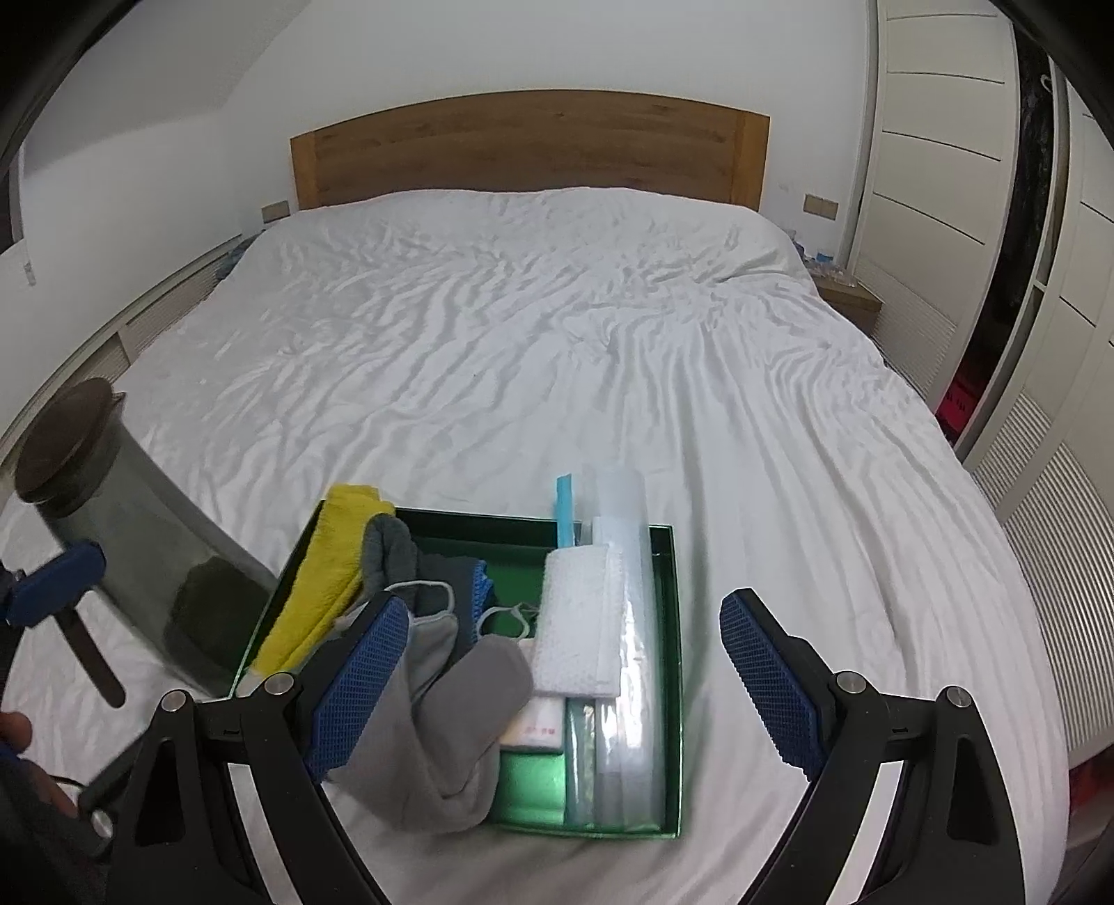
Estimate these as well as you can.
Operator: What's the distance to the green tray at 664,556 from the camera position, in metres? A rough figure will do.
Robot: Looks like 0.34m.
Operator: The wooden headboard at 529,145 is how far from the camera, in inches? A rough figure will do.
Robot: Maybe 44in.
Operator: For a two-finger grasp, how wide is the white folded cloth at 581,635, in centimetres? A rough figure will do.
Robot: Looks like 6cm.
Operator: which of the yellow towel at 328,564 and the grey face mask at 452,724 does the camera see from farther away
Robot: Farther: the yellow towel
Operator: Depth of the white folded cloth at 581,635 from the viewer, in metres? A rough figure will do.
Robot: Looks like 0.26m.
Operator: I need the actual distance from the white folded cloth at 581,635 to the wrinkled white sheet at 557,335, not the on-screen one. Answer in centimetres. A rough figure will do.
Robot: 45cm or so.
